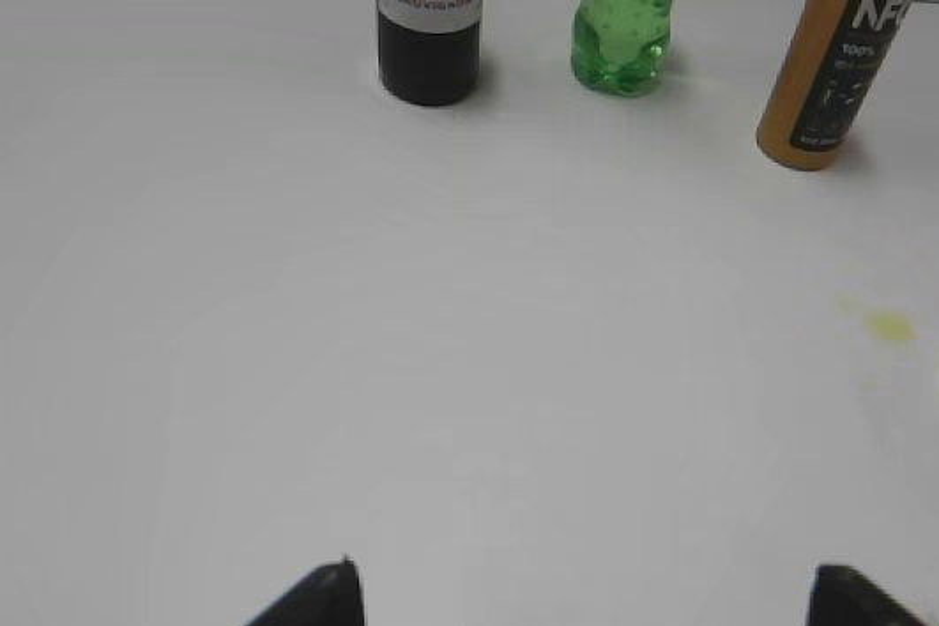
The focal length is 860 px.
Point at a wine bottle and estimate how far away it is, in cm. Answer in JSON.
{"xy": [428, 48], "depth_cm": 47.4}
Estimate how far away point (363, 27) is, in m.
0.545
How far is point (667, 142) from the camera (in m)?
0.504
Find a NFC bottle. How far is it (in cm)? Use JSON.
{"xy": [832, 83], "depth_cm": 45.1}
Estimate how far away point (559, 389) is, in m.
0.392
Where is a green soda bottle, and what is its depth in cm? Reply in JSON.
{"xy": [621, 45], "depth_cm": 49.9}
